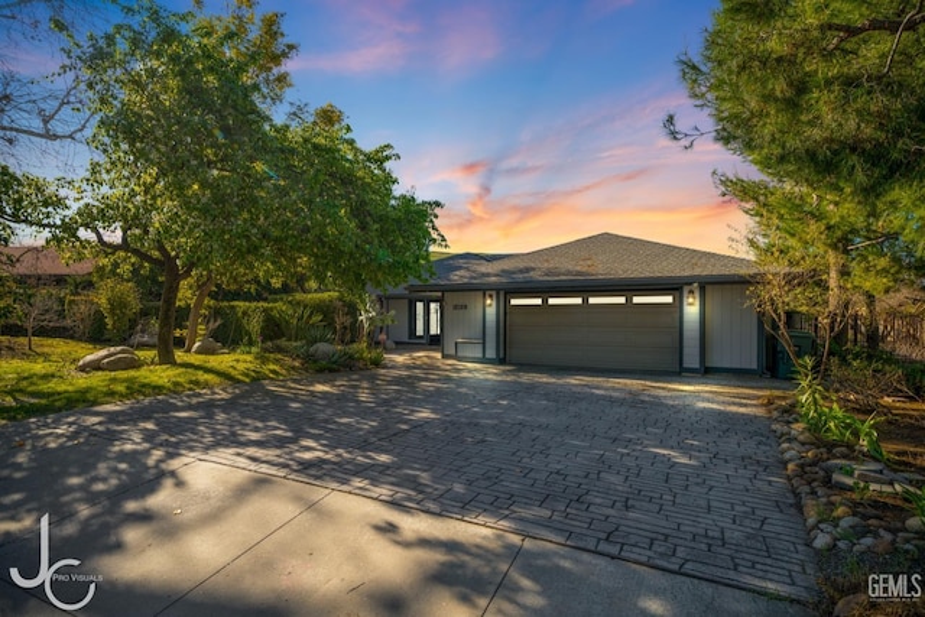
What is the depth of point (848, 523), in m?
3.292
